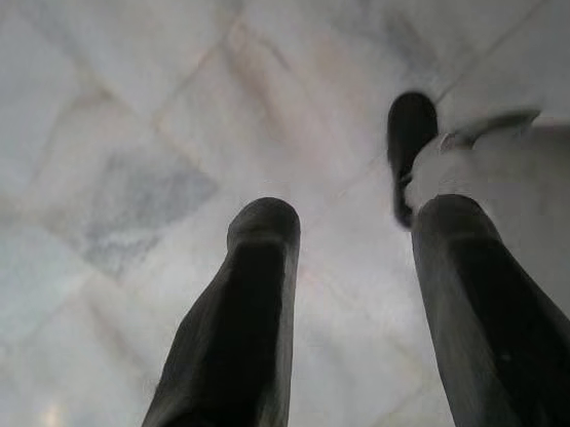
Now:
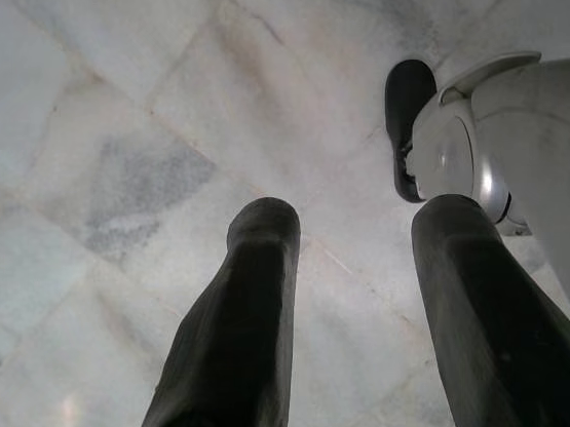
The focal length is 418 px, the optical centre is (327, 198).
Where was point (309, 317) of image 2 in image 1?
[303, 339]
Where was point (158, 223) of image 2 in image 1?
[157, 238]
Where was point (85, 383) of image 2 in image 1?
[74, 396]
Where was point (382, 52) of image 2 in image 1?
[386, 83]
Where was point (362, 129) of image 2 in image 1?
[363, 156]
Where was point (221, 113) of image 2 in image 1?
[226, 134]
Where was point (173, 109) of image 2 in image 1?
[178, 127]
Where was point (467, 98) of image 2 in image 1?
[469, 143]
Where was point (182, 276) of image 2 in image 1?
[178, 293]
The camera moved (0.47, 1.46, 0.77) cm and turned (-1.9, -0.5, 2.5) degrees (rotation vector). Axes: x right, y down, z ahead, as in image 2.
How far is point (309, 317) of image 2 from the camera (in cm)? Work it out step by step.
Same point in image 1: (303, 339)
Lens distortion: small
With the camera's turn undone = (303, 339) rotated by (1.9, 0.5, -2.5) degrees = (313, 324)
Disparity in y = 324 - 317 = 7 px, too small to triangulate
Estimated depth ≈ 65.5 cm
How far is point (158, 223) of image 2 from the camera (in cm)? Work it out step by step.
Same point in image 1: (157, 238)
Lens distortion: small
With the camera's turn undone = (157, 238) rotated by (1.9, 0.5, -2.5) degrees = (163, 231)
Disparity in y = 231 - 223 = 8 px, too small to triangulate
Estimated depth ≈ 63.6 cm
